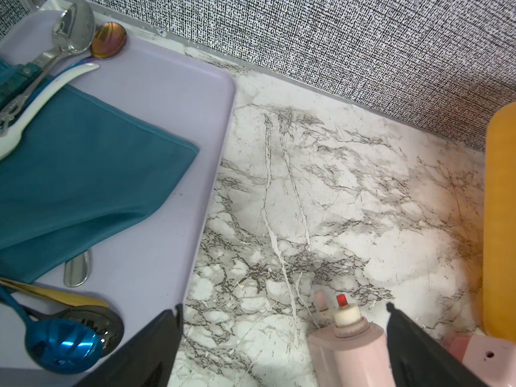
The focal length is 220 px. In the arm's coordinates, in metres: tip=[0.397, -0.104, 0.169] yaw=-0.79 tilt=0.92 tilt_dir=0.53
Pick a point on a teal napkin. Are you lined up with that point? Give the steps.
Teal napkin: pixel (78, 168)
Spot straight below the gripper: (233, 307)
Offset right in the image ~ -0.175 m
Offset up in the image ~ 0.130 m
Image right, in the arm's axes = (cos(yaw), sin(yaw)) = (cos(-0.79), sin(-0.79)) = (0.704, -0.710)
Image up, in the arm's axes = (-sin(yaw), cos(yaw)) = (0.710, 0.704)
Move = offset right * image right + offset up * image up = -0.175 * (0.704, -0.710) + 0.130 * (0.710, 0.704) = (-0.031, 0.216) m
New position = tip + move = (0.397, -0.104) + (-0.031, 0.216) = (0.366, 0.112) m
Distance to move = sqrt((-0.031)**2 + 0.216**2) = 0.218 m
Lined up (within 0.02 m)? 0.218 >= 0.02, so no
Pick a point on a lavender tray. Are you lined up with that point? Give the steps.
Lavender tray: pixel (189, 187)
Spot straight below the gripper: (233, 307)
Offset right in the image ~ -0.063 m
Offset up in the image ~ 0.126 m
Image right, in the arm's axes = (cos(yaw), sin(yaw)) = (cos(-0.79), sin(-0.79)) = (0.704, -0.710)
Image up, in the arm's axes = (-sin(yaw), cos(yaw)) = (0.710, 0.704)
Move = offset right * image right + offset up * image up = -0.063 * (0.704, -0.710) + 0.126 * (0.710, 0.704) = (0.045, 0.133) m
New position = tip + move = (0.397, -0.104) + (0.045, 0.133) = (0.442, 0.029) m
Distance to move = sqrt(0.045**2 + 0.133**2) = 0.140 m
Lined up (within 0.02 m)? 0.140 >= 0.02, so no
